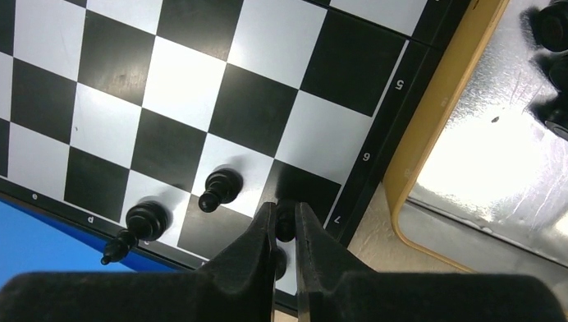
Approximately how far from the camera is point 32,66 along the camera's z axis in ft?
0.53

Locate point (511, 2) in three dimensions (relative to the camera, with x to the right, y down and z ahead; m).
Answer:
(0.086, -0.060, 0.135)

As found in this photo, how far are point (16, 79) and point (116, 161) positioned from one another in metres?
0.06

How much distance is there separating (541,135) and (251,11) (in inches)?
5.08

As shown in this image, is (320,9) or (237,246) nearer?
(237,246)

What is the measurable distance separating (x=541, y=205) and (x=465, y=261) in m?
0.06

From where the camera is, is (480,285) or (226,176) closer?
(480,285)

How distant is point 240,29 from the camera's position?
0.465 feet

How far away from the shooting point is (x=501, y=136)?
0.15m

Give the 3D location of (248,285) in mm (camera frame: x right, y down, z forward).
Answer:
(-6, 22, 64)

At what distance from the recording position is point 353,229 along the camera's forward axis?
160 millimetres

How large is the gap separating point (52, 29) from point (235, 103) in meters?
0.09

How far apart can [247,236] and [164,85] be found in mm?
84

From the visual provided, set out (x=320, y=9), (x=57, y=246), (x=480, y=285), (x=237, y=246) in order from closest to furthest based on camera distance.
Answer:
(x=480, y=285) → (x=237, y=246) → (x=320, y=9) → (x=57, y=246)

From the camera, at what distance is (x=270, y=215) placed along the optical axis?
12.4 cm

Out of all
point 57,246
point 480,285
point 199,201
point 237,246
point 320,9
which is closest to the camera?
point 480,285

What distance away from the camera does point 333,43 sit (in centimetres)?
13.8

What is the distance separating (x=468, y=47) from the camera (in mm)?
108

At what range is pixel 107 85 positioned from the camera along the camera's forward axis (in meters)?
0.16

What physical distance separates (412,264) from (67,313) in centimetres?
17.4

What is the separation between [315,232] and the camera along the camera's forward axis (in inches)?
4.13

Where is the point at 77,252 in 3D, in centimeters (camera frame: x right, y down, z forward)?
(-11.6, 5.2, 19.9)

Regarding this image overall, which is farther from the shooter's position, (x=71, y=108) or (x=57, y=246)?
(x=57, y=246)
